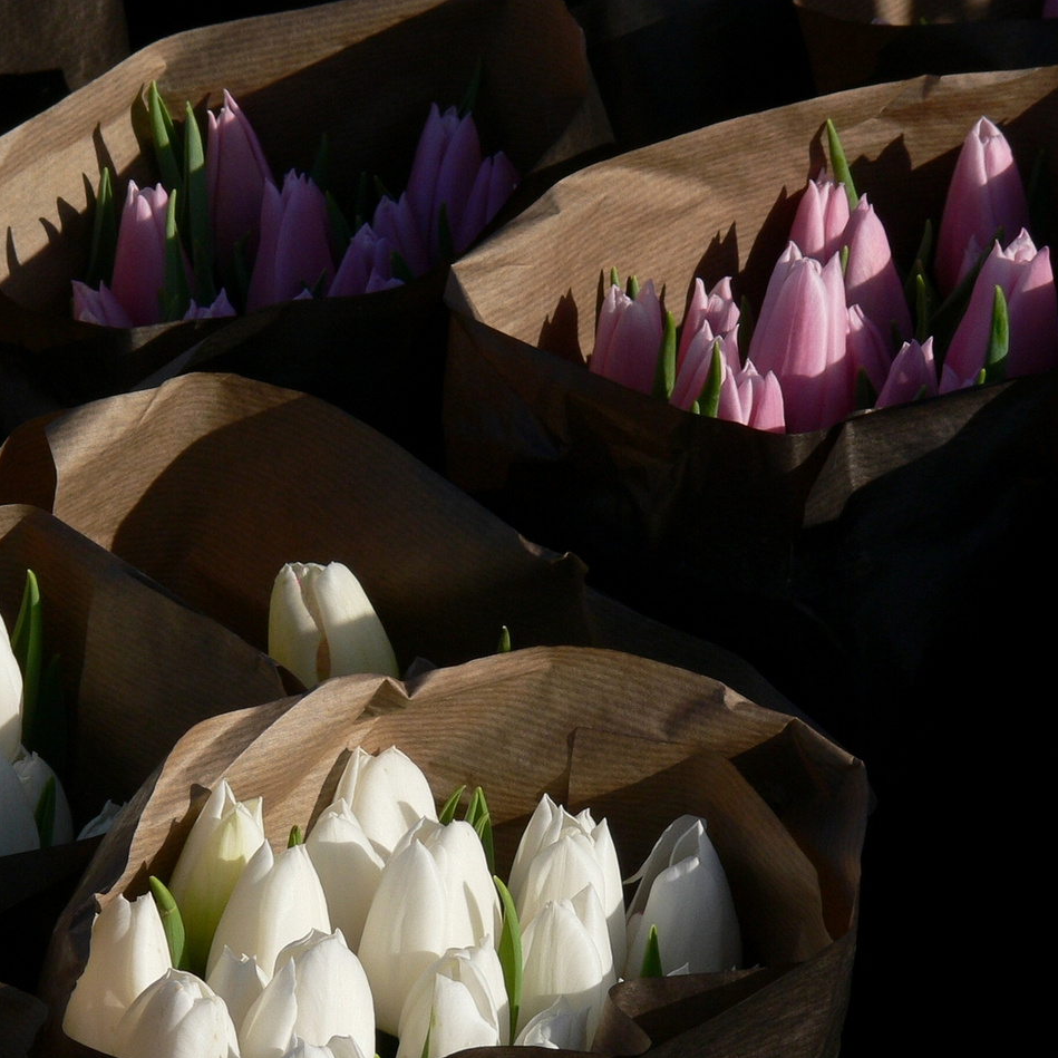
The vector from the brown paper wrapping located at (x=320, y=511) to the point at (x=399, y=122) has a length of 23.2 cm.
Of the pink tulip located at (x=807, y=341) and the point at (x=399, y=122), the more distant from the viewpoint is the point at (x=399, y=122).
The depth at the tulip bud located at (x=980, y=203) is 85.9 cm.
